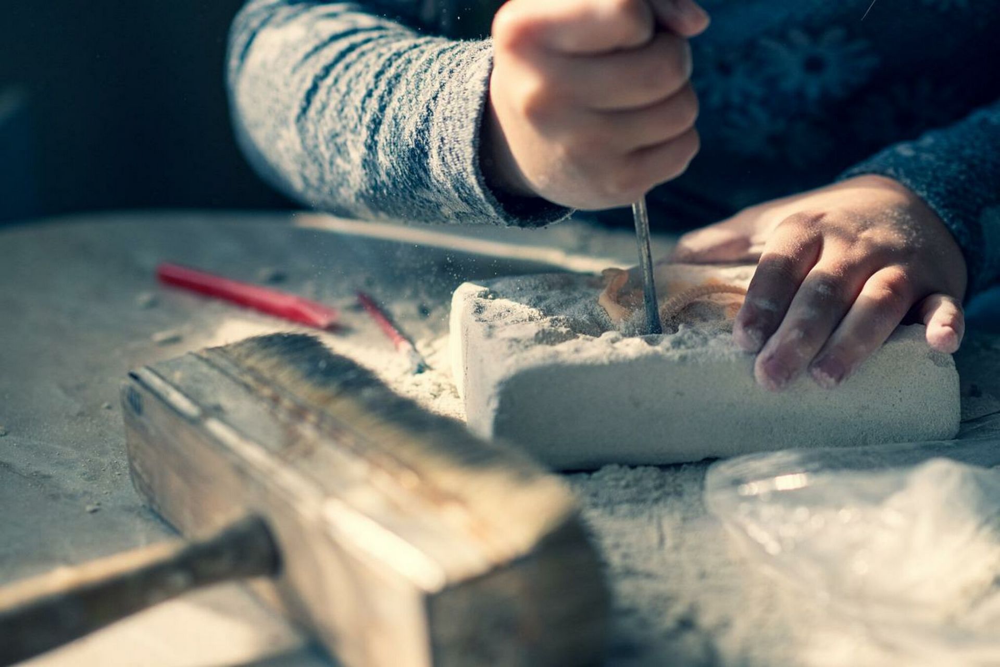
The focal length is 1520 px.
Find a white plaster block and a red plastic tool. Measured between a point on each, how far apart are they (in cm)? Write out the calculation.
White plaster block: at (666, 382), depth: about 42.0 cm
Red plastic tool: at (250, 296), depth: about 55.3 cm
Gap across the image: about 13.9 cm
Depth gap = 55.3 - 42.0 = 13.3 cm
Total distance = sqrt(gap across the image^2 + depth gap^2) = sqrt(13.9^2 + 13.3^2) = 19.2 cm
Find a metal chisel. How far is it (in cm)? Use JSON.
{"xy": [646, 267], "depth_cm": 43.6}
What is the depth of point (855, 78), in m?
0.577
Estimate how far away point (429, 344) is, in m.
0.511
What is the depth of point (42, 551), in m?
0.401
